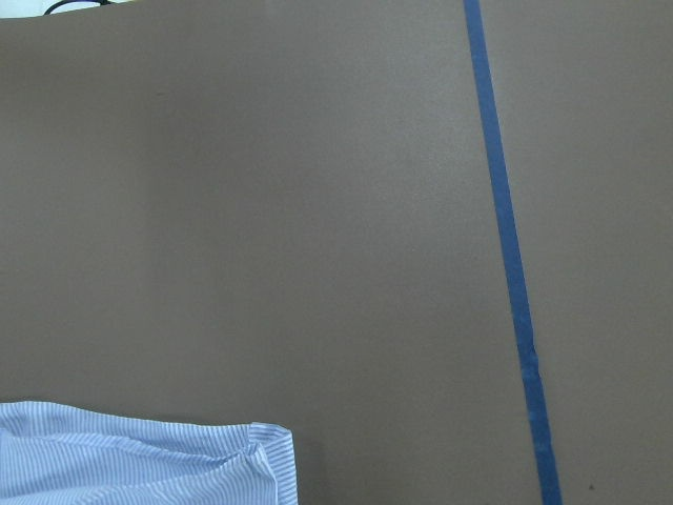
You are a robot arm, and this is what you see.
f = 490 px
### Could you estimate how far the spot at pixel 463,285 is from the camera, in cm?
28.4cm

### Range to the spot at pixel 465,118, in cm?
31.0cm

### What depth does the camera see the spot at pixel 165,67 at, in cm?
34.1cm

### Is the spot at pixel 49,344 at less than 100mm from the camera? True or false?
false

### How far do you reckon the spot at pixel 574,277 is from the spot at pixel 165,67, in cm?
30.1cm

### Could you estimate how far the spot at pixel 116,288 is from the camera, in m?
0.305m

